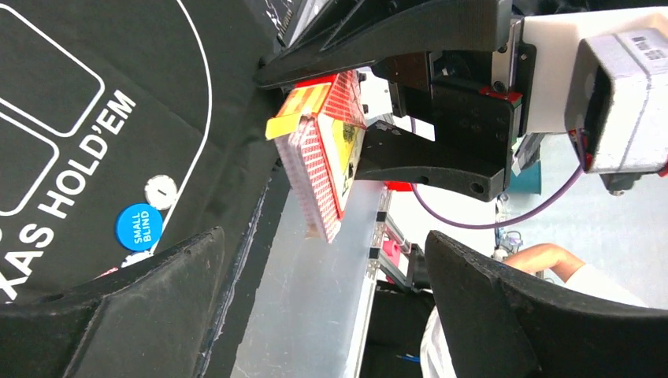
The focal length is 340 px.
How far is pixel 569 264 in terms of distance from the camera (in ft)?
3.224

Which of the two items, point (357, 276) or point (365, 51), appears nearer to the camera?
point (365, 51)

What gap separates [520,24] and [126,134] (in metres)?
0.359

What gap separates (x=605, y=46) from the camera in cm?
12.5

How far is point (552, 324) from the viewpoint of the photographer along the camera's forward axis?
2.50 inches

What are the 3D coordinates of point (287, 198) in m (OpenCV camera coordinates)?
(-0.071, 0.010, 0.593)

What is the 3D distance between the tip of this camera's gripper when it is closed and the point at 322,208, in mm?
15

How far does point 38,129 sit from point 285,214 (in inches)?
14.10

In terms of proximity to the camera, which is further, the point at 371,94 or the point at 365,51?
the point at 371,94

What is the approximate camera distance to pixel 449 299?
11.7 centimetres

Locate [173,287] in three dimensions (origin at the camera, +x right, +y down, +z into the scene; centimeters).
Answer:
(-4.5, 2.8, 10.0)

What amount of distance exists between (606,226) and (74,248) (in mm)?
2841

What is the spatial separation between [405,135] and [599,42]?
11.3cm

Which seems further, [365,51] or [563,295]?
[365,51]

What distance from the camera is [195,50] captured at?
1.405ft

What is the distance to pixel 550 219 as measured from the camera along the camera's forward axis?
2.393m

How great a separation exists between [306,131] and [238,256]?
15.29 inches

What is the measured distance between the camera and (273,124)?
0.454ft

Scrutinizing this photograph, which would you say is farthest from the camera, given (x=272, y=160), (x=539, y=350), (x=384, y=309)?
(x=384, y=309)

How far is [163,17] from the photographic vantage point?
389 millimetres

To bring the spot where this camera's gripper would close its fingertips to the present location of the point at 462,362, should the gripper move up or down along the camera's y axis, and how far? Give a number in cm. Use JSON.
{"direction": "down", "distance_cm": 3.6}

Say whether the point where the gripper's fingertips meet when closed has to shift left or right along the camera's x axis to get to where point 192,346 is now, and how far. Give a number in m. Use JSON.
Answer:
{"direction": "left", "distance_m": 0.044}

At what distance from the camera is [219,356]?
0.456 metres

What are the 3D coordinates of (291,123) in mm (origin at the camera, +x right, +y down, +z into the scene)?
(-15, -28, 138)

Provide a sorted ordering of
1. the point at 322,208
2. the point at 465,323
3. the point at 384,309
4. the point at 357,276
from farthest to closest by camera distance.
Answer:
the point at 384,309 > the point at 357,276 > the point at 322,208 > the point at 465,323

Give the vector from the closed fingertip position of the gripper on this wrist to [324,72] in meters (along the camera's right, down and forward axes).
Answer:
(0.001, -0.077, 0.020)

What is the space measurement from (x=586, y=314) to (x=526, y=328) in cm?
1.8
